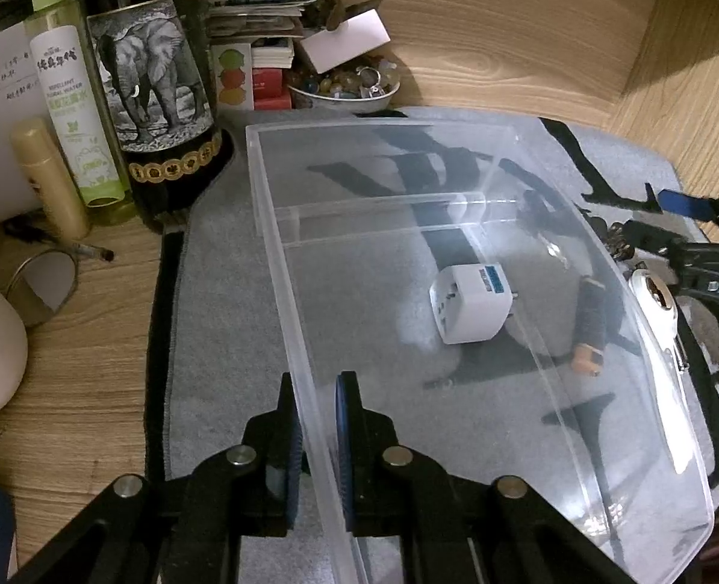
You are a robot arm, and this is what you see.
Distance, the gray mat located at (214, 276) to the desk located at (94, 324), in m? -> I'd say 0.085 m.
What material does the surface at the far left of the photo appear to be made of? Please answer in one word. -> Wood
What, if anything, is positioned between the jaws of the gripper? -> The clear bin's side wall
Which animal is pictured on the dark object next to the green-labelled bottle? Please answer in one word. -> Elephant
